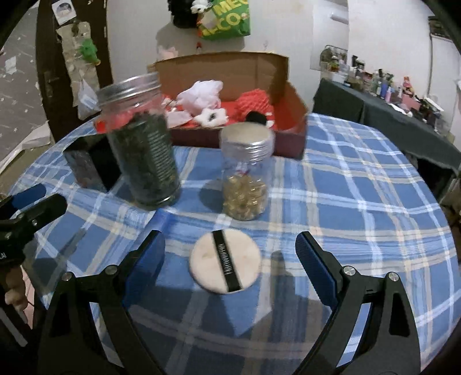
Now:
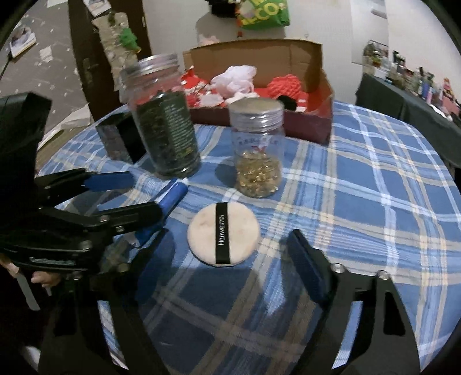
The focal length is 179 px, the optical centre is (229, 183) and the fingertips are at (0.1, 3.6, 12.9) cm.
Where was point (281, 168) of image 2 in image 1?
[268, 189]
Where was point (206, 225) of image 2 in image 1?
[207, 256]
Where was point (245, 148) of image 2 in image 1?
[231, 173]
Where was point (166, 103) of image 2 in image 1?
[149, 129]
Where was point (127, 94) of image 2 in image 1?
[101, 117]
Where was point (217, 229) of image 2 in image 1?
[221, 258]
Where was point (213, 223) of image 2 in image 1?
[214, 253]
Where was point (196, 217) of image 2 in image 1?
[195, 249]
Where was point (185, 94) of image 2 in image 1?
[166, 119]
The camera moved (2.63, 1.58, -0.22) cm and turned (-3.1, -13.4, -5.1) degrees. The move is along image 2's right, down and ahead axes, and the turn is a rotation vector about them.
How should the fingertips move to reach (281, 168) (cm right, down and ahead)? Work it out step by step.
Match in image 1: (268, 189)
Lens distortion: small
With the camera's turn undone = (268, 189) rotated by (3.1, 13.4, 5.1) degrees = (315, 185)
Shift in x = 315 − 281 = 34 px
Pixels from centre = 315 − 229 = 86 px
Depth = (focal length × move right − pixels from centre × move ahead) ÷ shift = (179 × 2.63 − 86 × (-0.22)) ÷ 34 = (470.77 − (-18.92)) ÷ 34 = 489.69 ÷ 34 = 14.4 cm
Right of the camera ≈ 4.4 cm
Down from the camera ≈ -1.3 cm
Offset = (right, down, depth) − fingertips = (4.4, -1.3, 14.4) − (0.1, 3.6, 12.9) = (4.3, -4.9, 1.5) cm
Would closing now pinch that exact spot? no
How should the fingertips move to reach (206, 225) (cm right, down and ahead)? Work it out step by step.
Match in image 1: (207, 256)
Lens distortion: small
With the camera's turn undone = (207, 256) rotated by (3.1, 13.4, 5.1) degrees = (243, 244)
Shift in x = 243 − 206 = 37 px
Pixels from centre = 243 − 229 = 14 px
Depth = (focal length × move right − pixels from centre × move ahead) ÷ shift = (179 × 2.63 − 14 × (-0.22)) ÷ 37 = (470.77 − (-3.08)) ÷ 37 = 473.85 ÷ 37 = 12.8 cm
Right of the camera = (x − centre x) × depth ÷ focal length = (206 − 229) × 12.8 ÷ 179 = -1.6 cm
Down from the camera = (y − centre y) × depth ÷ focal length = (225 − 183) × 12.8 ÷ 179 = 3.0 cm
Offset = (right, down, depth) − fingertips = (-1.6, 3.0, 12.8) − (0.1, 3.6, 12.9) = (-1.7, -0.6, -0.1) cm
Would closing now pinch that exact spot? yes
